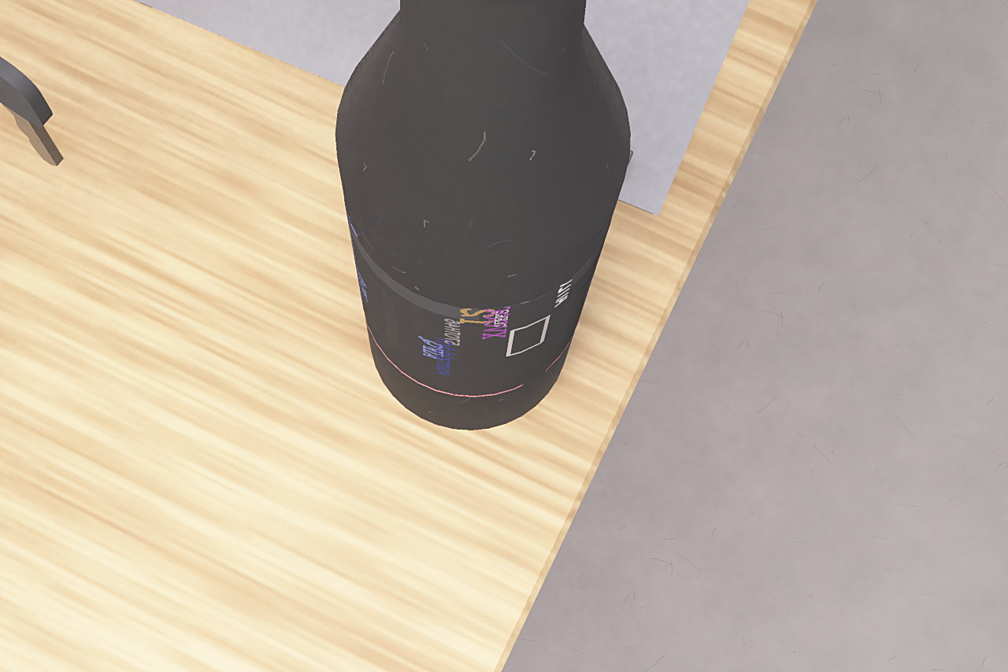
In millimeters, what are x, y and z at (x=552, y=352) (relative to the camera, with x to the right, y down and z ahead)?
(12, 4, 344)

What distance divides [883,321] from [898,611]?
0.859ft

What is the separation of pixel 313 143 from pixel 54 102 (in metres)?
0.082

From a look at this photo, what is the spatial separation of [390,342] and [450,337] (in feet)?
0.115

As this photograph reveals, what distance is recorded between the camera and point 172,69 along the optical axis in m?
0.424

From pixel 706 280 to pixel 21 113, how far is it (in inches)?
38.49

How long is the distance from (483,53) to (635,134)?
220mm

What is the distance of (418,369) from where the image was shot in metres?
0.342

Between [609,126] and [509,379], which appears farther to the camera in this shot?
[509,379]

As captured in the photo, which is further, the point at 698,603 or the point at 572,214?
the point at 698,603

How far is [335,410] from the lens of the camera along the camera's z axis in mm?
394

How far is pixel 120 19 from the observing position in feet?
1.404

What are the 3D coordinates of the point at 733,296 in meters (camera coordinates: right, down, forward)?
(0.211, -0.037, 1.225)

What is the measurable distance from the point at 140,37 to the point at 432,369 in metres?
0.169

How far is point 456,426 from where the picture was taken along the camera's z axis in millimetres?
390

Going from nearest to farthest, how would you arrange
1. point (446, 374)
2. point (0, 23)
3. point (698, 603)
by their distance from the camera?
point (446, 374) < point (0, 23) < point (698, 603)

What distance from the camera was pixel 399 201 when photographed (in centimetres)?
25.3

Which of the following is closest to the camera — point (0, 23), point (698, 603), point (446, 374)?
point (446, 374)

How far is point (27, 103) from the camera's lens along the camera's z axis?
0.932 feet

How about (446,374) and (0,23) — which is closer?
(446,374)

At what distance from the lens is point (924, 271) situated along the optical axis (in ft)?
4.071

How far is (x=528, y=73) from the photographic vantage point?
21.7 cm

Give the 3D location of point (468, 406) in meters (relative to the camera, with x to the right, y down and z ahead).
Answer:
(-0.010, 0.019, 0.366)
